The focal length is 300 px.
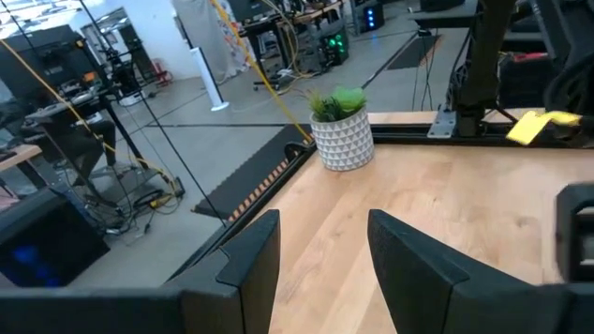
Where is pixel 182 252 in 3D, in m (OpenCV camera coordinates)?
(-0.777, 0.581, 2.051)

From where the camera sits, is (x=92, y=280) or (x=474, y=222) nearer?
(x=474, y=222)

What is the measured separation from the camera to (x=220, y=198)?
8.077ft

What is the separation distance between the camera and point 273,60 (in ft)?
17.039

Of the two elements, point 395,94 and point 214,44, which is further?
point 214,44

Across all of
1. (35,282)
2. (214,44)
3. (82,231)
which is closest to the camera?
(35,282)

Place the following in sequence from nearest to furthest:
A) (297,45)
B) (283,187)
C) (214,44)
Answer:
(283,187), (297,45), (214,44)

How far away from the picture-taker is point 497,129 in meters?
0.641

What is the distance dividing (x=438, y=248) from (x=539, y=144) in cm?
66.8

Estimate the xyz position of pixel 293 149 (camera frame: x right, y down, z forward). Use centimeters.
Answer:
(-0.9, -4.7, 83.0)

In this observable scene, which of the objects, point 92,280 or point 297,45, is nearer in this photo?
point 92,280

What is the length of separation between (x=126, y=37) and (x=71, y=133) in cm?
370.9

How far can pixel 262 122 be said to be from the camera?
12.409 ft

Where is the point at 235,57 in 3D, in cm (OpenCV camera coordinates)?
(-122.1, -217.6, 607.1)

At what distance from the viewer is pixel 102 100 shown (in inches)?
104.99

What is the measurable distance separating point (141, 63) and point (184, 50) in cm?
93.8

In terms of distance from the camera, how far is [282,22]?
4.689 meters

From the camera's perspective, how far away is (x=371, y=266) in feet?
1.509

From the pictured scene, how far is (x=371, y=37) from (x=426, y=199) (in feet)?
18.689

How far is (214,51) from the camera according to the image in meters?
5.788

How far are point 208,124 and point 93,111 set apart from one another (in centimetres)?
179.4

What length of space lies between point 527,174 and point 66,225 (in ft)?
8.604

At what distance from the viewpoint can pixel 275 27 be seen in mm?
4705
